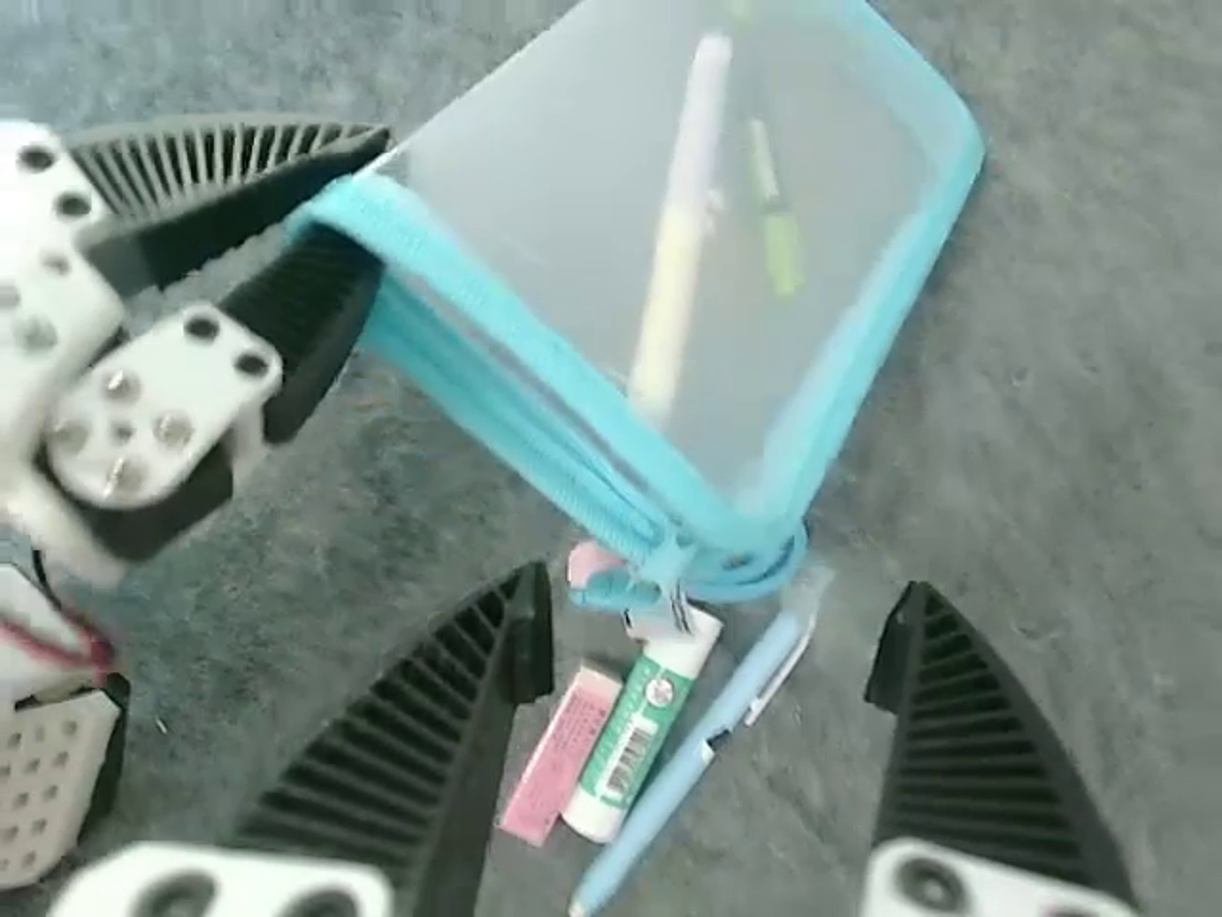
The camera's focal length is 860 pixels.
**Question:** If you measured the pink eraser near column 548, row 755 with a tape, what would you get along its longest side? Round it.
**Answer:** 6 cm.

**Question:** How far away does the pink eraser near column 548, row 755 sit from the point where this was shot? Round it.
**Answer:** 28 cm.

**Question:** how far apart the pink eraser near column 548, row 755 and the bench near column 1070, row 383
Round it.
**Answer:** 23 cm.

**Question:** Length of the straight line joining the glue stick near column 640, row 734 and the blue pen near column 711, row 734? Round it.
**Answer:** 3 cm.

